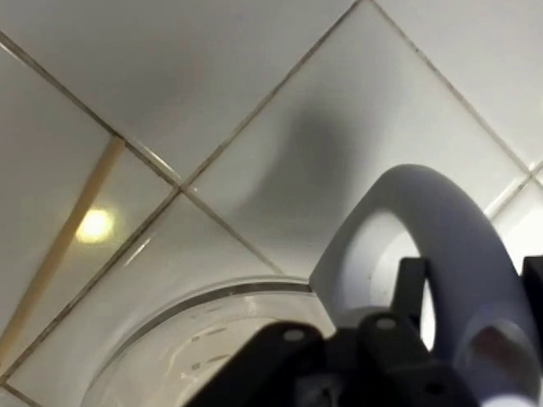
**From the camera, how far is the thin stick located at <42, 284>?**
Depth: 27 cm.

**Tell me how far into the scene point <78, 372> sits, measured from the camera.**
Estimated at 27 cm.

**distance from camera to point <164, 116>?**
Close to 26 cm.

